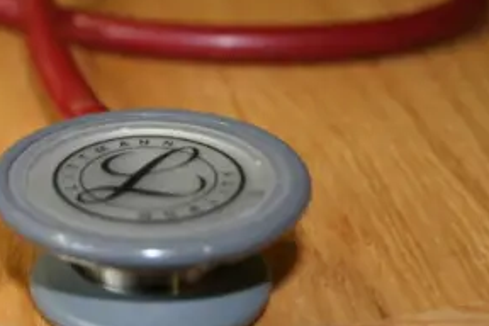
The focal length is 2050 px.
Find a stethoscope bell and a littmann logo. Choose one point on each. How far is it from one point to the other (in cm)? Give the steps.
Stethoscope bell: pixel (150, 223), depth ≈ 30.1 cm
Littmann logo: pixel (148, 179), depth ≈ 31.4 cm
Gap in the image plane ≈ 0.6 cm
Depth gap = 31.4 − 30.1 = 1.3 cm
Distance = √(gap in the image plane² + depth gap²) = √(0.6² + 1.3²) = 1.4 cm
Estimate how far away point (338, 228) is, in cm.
33.8
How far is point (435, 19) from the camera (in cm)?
40.6
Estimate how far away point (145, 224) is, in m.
0.300
